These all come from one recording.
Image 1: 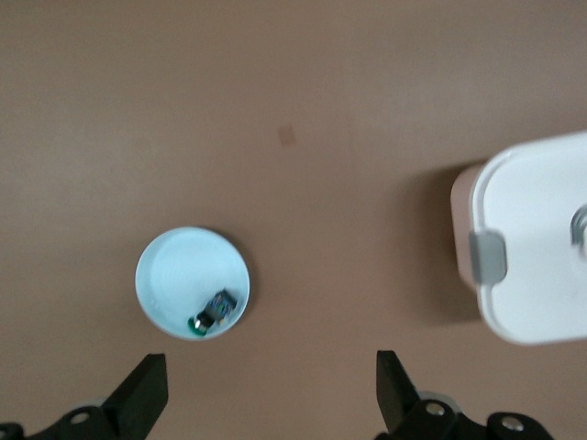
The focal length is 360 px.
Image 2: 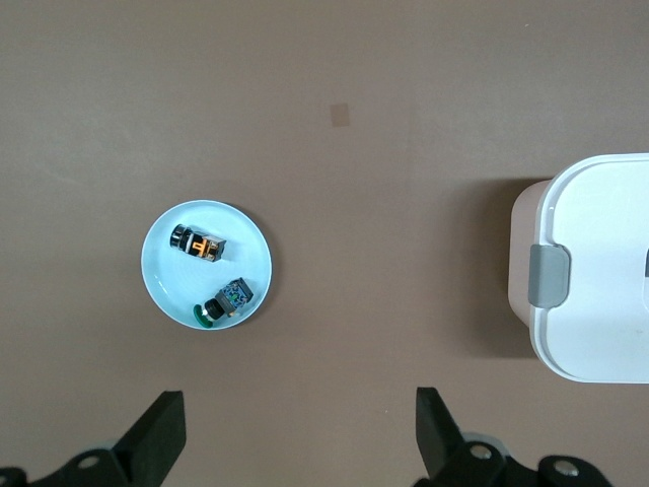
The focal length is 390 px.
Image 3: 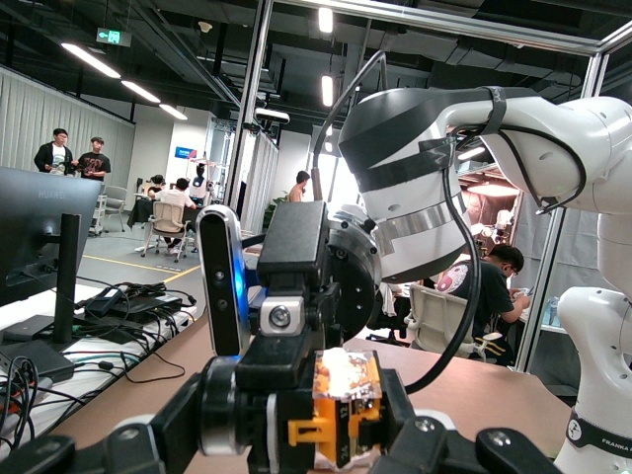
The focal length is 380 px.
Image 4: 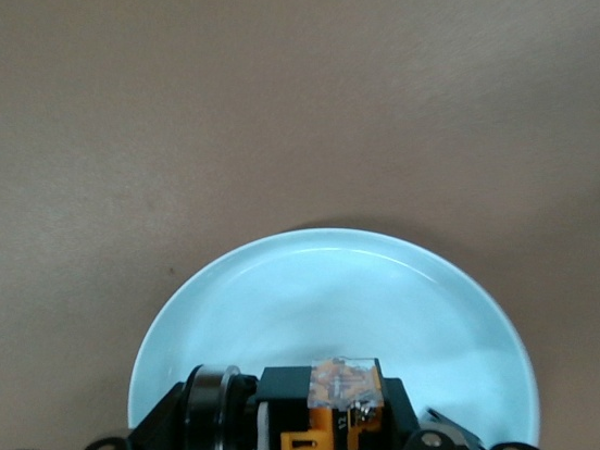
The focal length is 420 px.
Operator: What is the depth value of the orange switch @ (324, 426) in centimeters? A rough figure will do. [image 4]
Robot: 13 centimetres
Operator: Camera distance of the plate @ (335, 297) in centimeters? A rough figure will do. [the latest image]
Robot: 20 centimetres
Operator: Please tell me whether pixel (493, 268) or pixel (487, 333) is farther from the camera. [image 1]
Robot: Pixel (487, 333)
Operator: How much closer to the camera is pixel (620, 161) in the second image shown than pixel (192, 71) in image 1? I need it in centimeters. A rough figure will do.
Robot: 16 centimetres
